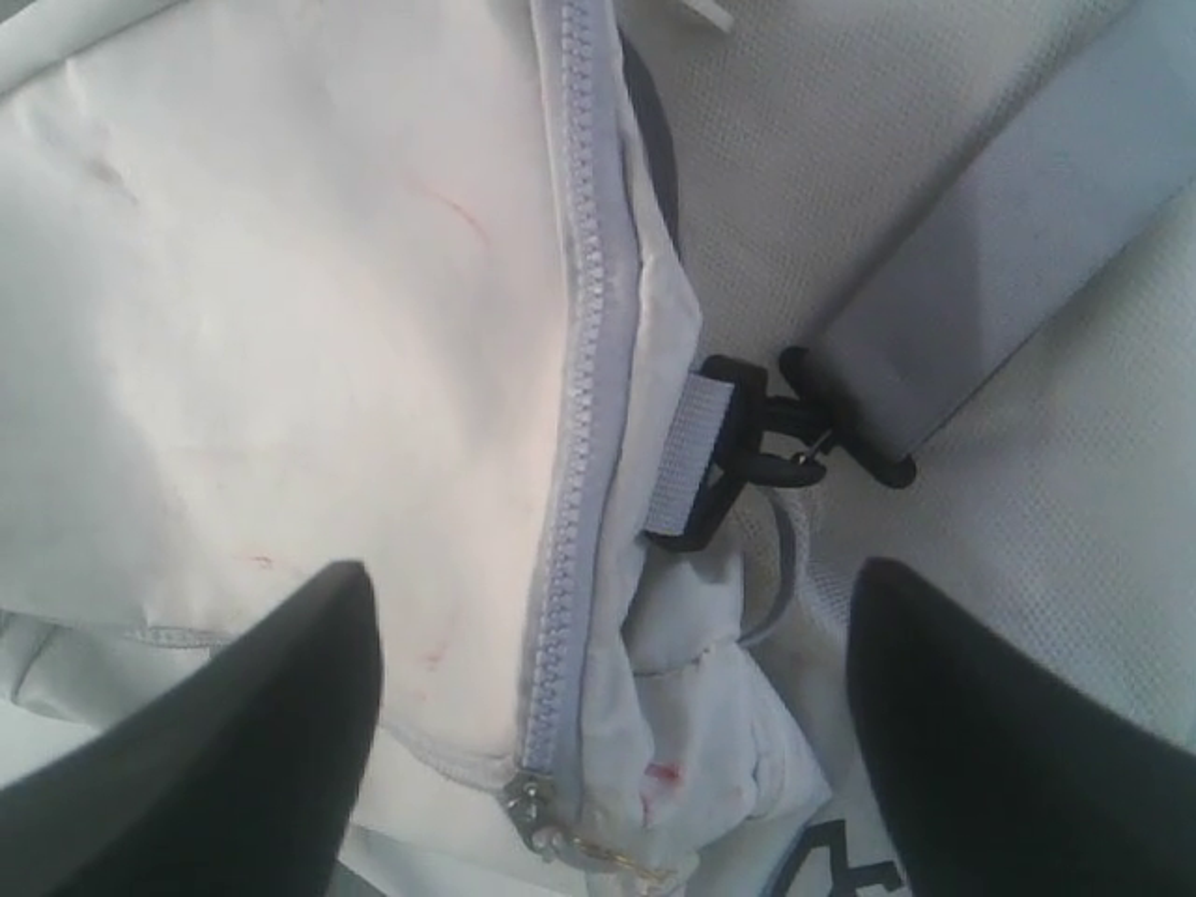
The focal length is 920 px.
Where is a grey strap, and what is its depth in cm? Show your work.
Pixel: (1094, 157)
Edges: (974, 165), (1088, 279)
Size in pixels = sqrt((1088 - 974)**2 + (279 - 165)**2) = 161 px
Actual size ~ 3.9 cm
Distance = focal length * actual size / size in pixels = 920 * 3.9 / 161 = 22.3 cm
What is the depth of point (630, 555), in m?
0.19
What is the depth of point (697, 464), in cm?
20.0
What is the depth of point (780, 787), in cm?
23.0
